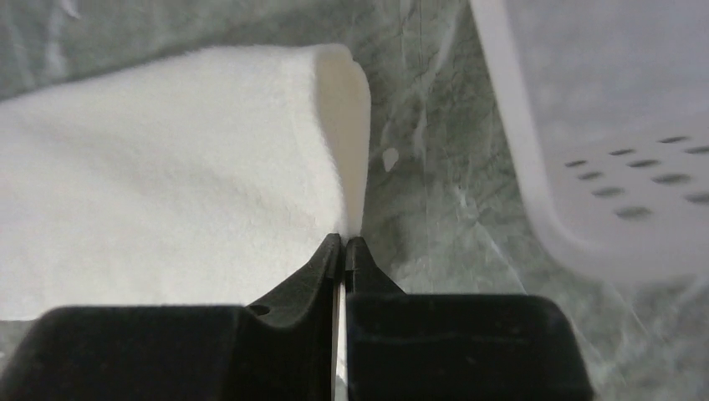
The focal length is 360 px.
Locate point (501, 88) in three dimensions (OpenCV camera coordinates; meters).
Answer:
(0.057, -0.045, 0.147)

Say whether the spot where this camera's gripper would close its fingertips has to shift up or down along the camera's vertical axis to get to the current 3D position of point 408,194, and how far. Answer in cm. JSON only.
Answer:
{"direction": "up", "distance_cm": 2.1}

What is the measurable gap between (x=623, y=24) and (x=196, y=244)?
0.23 m

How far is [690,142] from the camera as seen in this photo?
0.398ft

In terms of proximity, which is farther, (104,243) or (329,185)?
(104,243)

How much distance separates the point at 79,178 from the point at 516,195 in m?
0.25

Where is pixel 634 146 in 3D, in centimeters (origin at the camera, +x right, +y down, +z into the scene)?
(9.9, -1.9, 13.1)

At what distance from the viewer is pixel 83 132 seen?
211mm

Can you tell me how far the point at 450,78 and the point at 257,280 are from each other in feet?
0.48

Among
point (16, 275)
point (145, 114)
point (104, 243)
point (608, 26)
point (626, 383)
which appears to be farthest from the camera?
point (16, 275)

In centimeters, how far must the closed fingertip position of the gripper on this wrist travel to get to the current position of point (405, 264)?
4.6

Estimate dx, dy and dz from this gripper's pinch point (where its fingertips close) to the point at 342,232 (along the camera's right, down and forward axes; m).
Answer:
(-0.002, -0.004, 0.010)

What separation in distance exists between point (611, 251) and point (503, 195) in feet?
0.28

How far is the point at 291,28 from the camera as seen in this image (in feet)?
0.54

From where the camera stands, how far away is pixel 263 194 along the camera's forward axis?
187mm

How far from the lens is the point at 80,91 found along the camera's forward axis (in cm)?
20.4

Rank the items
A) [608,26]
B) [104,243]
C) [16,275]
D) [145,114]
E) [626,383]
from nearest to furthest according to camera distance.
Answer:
[608,26] → [626,383] → [145,114] → [104,243] → [16,275]

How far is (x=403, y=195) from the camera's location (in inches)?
6.82

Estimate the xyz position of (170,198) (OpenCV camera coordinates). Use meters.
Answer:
(-0.108, 0.000, 0.205)

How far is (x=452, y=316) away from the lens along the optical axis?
0.107ft

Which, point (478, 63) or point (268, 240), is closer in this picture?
point (478, 63)

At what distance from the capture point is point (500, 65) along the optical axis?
14.4 cm

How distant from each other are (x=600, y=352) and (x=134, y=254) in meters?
0.27

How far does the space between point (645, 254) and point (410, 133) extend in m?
0.10

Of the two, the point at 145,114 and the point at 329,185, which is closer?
the point at 329,185

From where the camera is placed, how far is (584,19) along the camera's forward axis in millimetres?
132

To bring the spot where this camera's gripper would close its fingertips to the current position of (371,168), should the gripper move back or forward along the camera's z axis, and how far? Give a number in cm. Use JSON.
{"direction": "forward", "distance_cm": 2.5}
